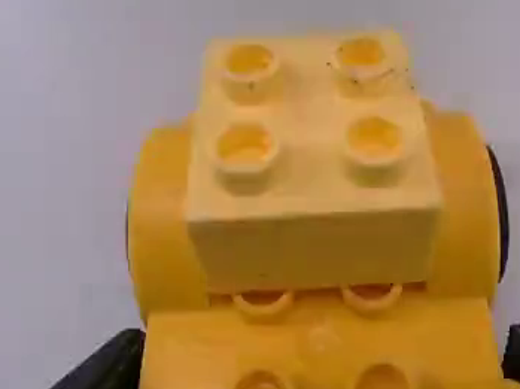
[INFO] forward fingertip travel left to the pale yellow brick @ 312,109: 0.008 metres.
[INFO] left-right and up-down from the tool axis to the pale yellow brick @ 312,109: 0.004 metres left, 0.041 metres up.
